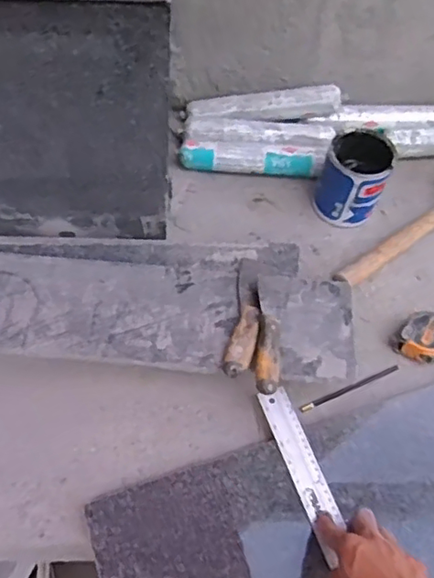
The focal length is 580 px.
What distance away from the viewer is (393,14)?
3.207 feet

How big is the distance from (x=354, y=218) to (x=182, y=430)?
455mm

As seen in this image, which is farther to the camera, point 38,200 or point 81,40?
point 38,200

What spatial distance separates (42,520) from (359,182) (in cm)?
66.0

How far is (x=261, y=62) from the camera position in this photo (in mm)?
1042

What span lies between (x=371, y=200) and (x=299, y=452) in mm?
426

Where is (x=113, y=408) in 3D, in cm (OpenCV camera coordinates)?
(-14.6, 16.7, 80.4)

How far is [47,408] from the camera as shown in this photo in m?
0.808

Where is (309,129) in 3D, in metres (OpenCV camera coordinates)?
(0.165, -0.285, 1.073)

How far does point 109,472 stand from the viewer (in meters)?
0.748

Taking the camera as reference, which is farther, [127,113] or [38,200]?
[38,200]

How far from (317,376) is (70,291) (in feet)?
1.158

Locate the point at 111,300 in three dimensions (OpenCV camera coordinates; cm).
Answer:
(-14.6, 1.7, 79.6)

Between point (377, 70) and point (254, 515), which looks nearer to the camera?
point (254, 515)

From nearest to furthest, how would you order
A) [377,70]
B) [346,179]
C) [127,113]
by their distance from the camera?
[127,113] → [346,179] → [377,70]

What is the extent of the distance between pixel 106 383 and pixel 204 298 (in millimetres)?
185

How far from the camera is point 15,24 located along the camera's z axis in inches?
23.57

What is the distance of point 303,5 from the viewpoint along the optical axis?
3.138 ft

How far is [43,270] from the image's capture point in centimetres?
81.4

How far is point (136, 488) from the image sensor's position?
723 millimetres

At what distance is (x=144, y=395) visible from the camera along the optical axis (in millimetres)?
819

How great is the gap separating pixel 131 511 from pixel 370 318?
1.523ft

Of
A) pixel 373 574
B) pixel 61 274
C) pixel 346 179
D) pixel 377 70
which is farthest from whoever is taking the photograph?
pixel 377 70
